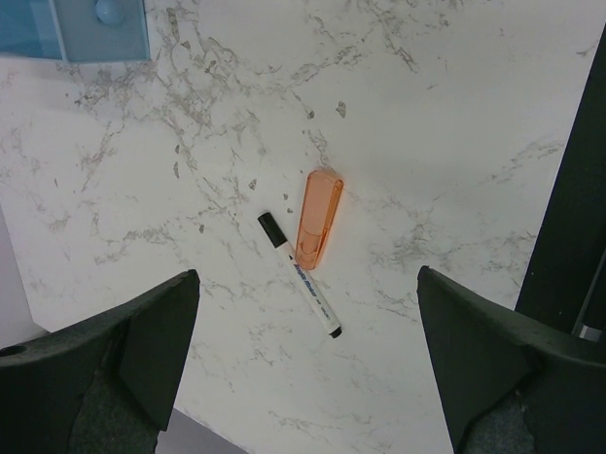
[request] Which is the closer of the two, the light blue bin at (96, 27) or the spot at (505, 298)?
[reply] The spot at (505, 298), by the look of it.
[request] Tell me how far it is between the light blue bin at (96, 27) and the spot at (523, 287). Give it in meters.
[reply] That's roughly 0.366 meters.
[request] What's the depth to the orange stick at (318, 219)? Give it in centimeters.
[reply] That's 29.2 centimeters.
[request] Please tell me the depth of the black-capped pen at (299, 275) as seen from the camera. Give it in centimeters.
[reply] About 32.5 centimeters from the camera.
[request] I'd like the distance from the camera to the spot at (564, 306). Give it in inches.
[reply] Roughly 9.4 inches from the viewpoint.
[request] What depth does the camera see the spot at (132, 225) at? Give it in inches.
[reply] About 17.2 inches from the camera.
